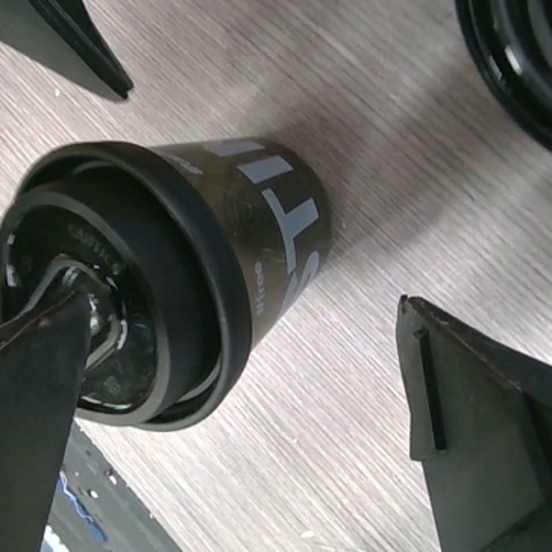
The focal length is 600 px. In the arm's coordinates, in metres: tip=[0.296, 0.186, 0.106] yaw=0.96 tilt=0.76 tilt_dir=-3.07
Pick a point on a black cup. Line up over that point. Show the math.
Black cup: pixel (208, 234)
Spot straight below the gripper: (238, 309)
Gap right in the picture ≈ -0.006 m
Gap up in the picture ≈ 0.019 m
Picture right, in the arm's axes = (cos(yaw), sin(yaw)) = (cos(0.96), sin(0.96)) = (0.574, 0.819)
Picture up, in the arm's axes = (-sin(yaw), cos(yaw)) = (-0.819, 0.574)
Move = gap right × picture right + gap up × picture up = -0.006 × (0.574, 0.819) + 0.019 × (-0.819, 0.574) = (-0.019, 0.006) m
New position = tip + move = (0.296, 0.186) + (-0.019, 0.006) = (0.277, 0.192) m
Distance to move = √((-0.019)² + 0.006²) = 0.01992 m
Lined up before moving (within 0.02 m)? 0.01992 < 0.02, so yes
